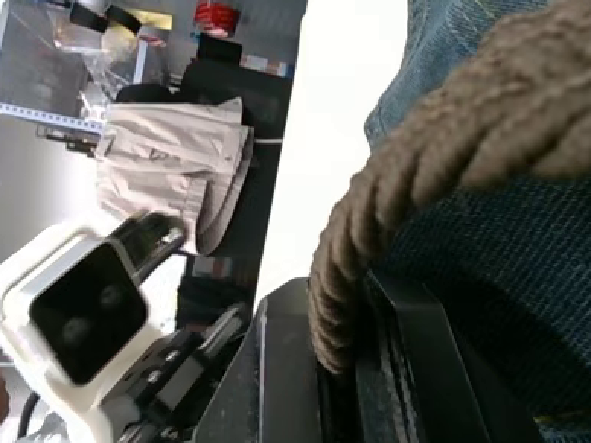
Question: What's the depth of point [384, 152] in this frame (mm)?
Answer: 65

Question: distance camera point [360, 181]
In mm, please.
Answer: 66

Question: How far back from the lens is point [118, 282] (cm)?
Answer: 21.2

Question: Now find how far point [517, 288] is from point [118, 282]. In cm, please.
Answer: 15.5

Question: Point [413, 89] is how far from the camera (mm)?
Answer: 135

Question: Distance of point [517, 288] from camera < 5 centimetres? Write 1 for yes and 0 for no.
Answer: 0

